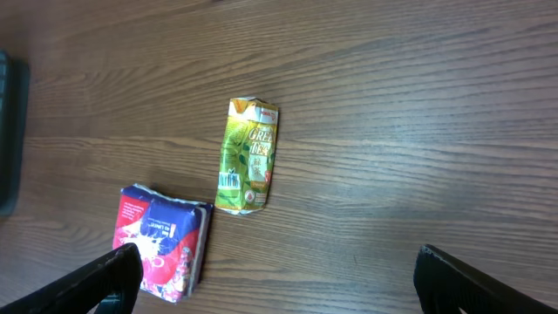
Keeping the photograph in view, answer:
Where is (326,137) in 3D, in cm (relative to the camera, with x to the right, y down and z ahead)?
(6.1, -2.2, 34.6)

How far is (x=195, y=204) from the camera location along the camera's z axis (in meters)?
0.371

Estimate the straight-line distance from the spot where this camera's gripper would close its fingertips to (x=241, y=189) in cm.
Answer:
23.4

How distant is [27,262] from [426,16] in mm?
794

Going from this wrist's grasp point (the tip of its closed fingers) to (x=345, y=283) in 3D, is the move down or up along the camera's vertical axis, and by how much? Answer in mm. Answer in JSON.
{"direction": "down", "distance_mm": 112}

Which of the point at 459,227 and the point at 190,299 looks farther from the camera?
the point at 190,299

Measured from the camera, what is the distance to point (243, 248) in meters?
0.377

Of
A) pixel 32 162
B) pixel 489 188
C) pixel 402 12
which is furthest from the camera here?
pixel 32 162

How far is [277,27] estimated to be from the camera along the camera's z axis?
38.5cm

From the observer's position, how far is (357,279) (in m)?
0.318

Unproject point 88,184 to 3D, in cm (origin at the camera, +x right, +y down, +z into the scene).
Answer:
(-33.8, 5.2, 50.5)

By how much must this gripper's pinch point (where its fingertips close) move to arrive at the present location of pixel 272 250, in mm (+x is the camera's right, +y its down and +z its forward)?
(-5, 87, 266)

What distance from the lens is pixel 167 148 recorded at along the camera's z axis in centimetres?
44.1

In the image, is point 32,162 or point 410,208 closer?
point 410,208

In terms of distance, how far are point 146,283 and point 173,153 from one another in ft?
0.599

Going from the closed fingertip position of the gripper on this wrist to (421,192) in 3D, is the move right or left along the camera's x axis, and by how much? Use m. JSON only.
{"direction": "right", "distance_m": 0.156}

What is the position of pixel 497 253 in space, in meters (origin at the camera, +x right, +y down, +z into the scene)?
(0.214, 0.095, 0.271)

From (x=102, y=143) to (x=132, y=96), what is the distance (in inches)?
4.07

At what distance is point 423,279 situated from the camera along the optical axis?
0.294 ft

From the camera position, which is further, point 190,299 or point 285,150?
point 190,299

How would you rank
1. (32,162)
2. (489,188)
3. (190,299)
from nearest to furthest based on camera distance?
(489,188)
(190,299)
(32,162)

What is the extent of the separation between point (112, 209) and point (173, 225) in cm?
19.4

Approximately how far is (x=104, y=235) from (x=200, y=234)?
8.97 inches

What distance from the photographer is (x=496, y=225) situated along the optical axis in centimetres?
27.4

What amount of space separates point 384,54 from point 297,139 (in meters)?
0.142

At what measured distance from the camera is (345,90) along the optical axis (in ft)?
1.123

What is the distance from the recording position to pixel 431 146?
0.990 feet
